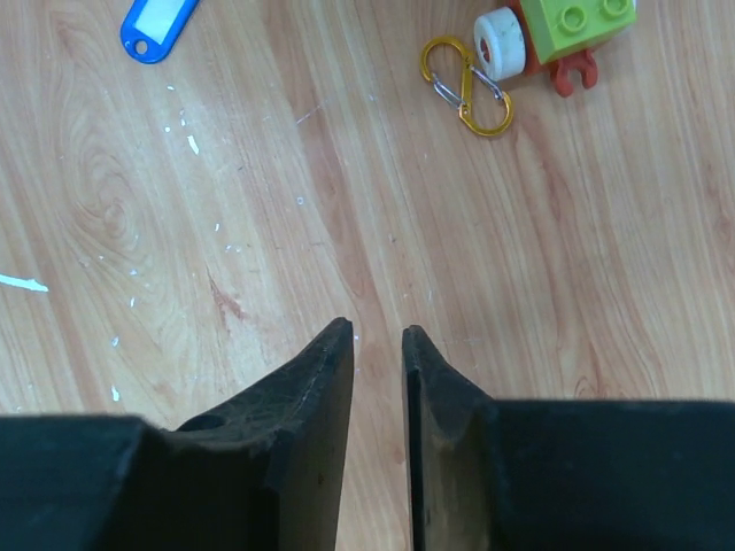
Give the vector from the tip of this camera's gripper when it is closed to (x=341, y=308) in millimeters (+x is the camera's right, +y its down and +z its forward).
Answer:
(-15, -2, 86)

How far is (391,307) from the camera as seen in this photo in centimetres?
23.5

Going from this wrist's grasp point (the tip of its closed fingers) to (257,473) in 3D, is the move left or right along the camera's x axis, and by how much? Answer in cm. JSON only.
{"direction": "left", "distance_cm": 1.7}

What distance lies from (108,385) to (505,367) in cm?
19.2

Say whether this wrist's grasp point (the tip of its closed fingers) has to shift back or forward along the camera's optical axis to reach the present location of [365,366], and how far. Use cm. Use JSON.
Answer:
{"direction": "forward", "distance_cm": 9.0}

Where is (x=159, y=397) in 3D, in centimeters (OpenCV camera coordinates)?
(-10.0, 5.9, 24.4)

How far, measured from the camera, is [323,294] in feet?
0.772

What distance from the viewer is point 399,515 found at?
0.249 meters

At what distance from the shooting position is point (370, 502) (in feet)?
0.816

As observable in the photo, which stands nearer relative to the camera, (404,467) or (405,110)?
(405,110)

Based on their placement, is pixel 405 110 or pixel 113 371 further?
pixel 113 371

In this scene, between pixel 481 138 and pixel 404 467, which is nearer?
pixel 481 138

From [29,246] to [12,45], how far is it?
0.089m

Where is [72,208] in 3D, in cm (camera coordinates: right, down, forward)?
(-13.5, -3.1, 23.3)

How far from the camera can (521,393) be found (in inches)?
9.41

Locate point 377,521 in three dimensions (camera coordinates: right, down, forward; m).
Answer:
(0.005, 0.125, 0.250)

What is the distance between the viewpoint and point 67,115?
22.8 centimetres

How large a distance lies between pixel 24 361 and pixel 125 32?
0.160 metres

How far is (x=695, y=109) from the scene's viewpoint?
0.218 metres

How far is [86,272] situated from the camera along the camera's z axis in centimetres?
23.7

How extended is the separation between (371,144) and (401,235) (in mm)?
44

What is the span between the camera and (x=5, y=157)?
0.758 feet

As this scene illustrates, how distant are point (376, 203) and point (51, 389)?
0.180 m

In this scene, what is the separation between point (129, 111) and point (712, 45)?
0.878ft

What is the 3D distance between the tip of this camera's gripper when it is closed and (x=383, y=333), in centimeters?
8.8
